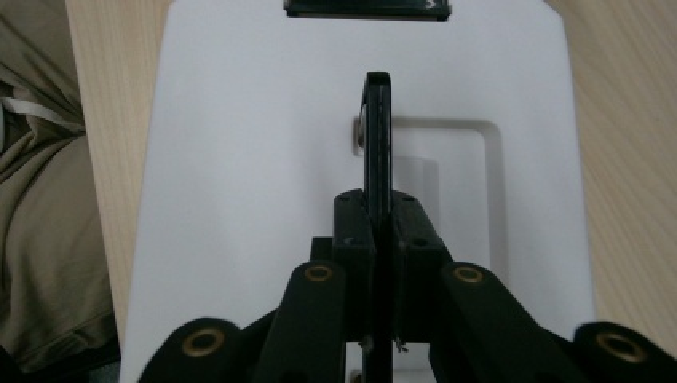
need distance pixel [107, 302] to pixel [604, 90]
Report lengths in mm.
457
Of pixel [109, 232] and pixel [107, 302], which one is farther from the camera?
pixel [107, 302]
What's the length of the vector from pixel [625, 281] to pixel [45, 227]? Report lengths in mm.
449
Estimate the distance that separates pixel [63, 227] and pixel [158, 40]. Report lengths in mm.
184
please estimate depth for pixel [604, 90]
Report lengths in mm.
260
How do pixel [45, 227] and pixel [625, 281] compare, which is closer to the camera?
pixel [625, 281]
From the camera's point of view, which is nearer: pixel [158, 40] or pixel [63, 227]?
pixel [158, 40]
